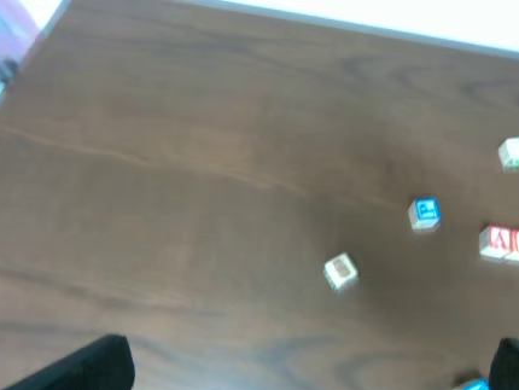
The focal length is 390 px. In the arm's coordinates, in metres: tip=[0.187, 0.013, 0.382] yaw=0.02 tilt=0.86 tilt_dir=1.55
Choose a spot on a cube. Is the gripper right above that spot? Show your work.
Cube: at (342, 272)
Going straight down, the gripper lands at: (291, 380)
Offset right in the image ≈ 0.057 m
Offset up in the image ≈ 0.123 m
Image right, in the arm's axes = (cos(yaw), sin(yaw)) = (cos(0.02), sin(0.02)) = (1.000, 0.020)
Image up, in the arm's axes = (-sin(yaw), cos(yaw)) = (-0.020, 1.000)
Move = offset right × image right + offset up × image up = 0.057 × (1.000, 0.020) + 0.123 × (-0.020, 1.000) = (0.055, 0.124) m
Goal = tip + move = (0.187, 0.013) + (0.055, 0.124) = (0.242, 0.137) m
Distance to move = √(0.055² + 0.124²) = 0.136 m
Lined up (within 0.02 m)? 0.136 ≥ 0.02, so no
